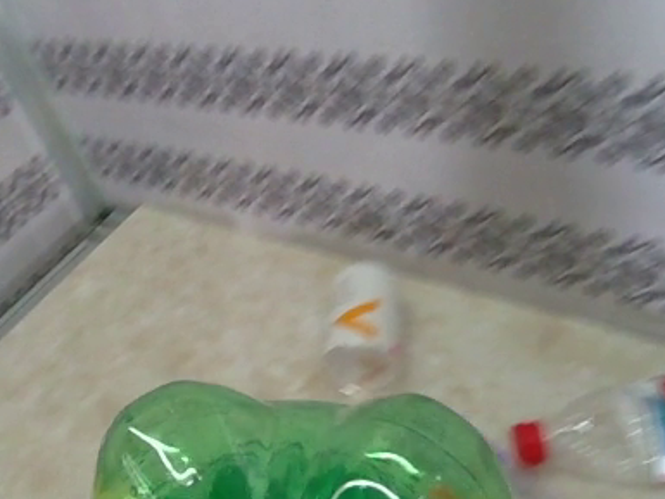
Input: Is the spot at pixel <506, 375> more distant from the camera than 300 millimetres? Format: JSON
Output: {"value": true}
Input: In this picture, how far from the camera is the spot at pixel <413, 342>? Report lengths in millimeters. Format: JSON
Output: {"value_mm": 638}
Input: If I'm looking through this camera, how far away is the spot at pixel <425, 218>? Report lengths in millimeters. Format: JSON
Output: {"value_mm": 643}
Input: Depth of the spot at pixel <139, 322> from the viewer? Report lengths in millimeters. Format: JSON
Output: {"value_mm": 733}
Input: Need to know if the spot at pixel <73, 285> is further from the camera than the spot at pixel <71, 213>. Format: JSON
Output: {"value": false}
